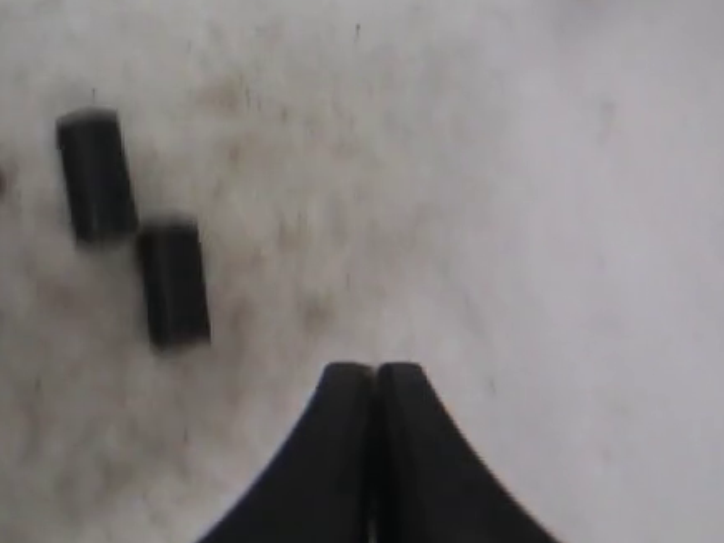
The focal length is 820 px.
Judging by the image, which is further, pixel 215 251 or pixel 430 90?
pixel 430 90

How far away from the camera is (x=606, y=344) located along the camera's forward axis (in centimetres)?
33.6

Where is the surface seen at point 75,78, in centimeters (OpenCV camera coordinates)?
(-8.7, -5.8, 24.4)

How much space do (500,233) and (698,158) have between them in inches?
4.92

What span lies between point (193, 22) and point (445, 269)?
0.125 meters

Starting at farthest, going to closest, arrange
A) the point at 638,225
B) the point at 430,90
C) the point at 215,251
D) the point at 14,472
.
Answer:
the point at 638,225 → the point at 430,90 → the point at 215,251 → the point at 14,472

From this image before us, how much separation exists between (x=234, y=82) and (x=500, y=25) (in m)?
0.123

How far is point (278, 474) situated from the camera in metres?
0.087

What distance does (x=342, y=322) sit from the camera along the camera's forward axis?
0.918ft

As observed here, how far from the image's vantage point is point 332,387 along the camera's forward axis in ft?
0.352

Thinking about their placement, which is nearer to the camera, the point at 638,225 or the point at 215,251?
the point at 215,251

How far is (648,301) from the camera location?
35.1 centimetres

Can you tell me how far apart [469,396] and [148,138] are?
0.144 metres

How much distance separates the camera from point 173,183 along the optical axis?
0.839ft

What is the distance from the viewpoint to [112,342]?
0.795 ft

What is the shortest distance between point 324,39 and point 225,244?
8.5 cm

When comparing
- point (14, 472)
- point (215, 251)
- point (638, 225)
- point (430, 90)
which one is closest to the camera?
point (14, 472)

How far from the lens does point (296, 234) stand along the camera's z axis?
27.5 centimetres

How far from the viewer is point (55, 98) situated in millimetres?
240

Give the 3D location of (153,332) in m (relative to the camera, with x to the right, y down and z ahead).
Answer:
(-0.061, 0.018, 0.243)

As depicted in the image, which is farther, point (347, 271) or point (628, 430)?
point (628, 430)

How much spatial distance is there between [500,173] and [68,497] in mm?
190

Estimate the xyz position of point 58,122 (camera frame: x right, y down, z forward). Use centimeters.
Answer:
(-8.9, -4.4, 23.8)
